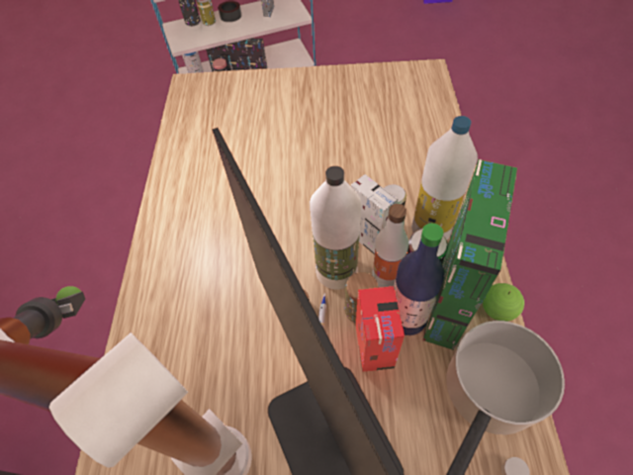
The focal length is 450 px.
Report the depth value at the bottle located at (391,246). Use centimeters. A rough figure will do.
81 cm from the camera.
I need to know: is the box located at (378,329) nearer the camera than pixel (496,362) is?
Yes.
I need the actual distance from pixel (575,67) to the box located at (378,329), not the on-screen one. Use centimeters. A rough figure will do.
Best guess: 224 cm.
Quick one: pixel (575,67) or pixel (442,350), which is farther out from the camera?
Pixel (575,67) is further away.
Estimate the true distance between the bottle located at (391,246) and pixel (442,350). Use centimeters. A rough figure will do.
23 cm or so.
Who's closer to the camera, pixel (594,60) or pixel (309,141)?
Pixel (309,141) is closest.
